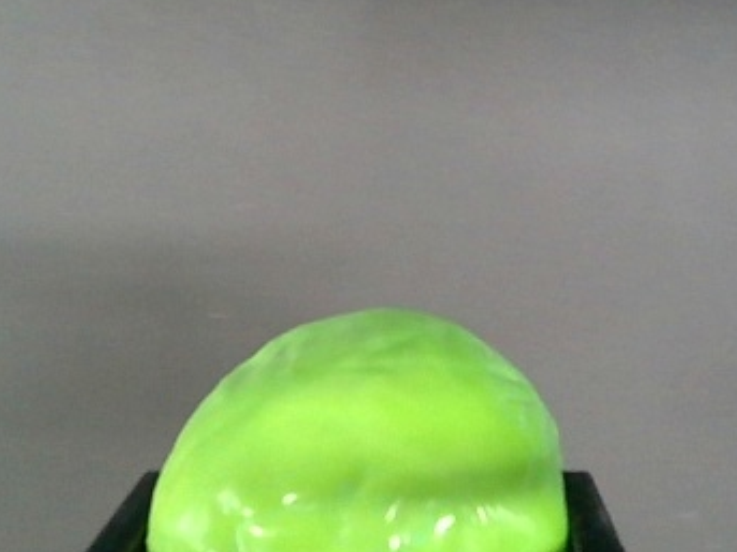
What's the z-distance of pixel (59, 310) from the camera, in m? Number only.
0.476
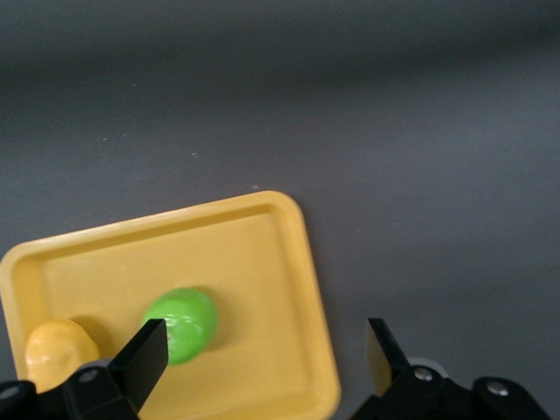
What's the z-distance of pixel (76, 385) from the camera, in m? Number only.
0.101
